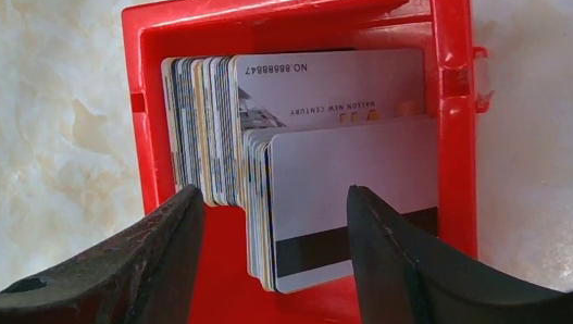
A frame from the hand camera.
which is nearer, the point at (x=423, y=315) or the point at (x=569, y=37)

point at (x=423, y=315)

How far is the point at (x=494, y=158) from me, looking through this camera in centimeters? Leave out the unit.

19.7

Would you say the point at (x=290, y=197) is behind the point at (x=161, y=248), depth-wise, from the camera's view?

Yes.

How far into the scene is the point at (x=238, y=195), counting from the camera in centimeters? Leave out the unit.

16.9

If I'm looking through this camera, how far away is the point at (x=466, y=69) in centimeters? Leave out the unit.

12.3

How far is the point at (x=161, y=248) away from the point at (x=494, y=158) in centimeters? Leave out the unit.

15.1

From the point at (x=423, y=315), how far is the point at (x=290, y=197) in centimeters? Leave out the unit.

8.6

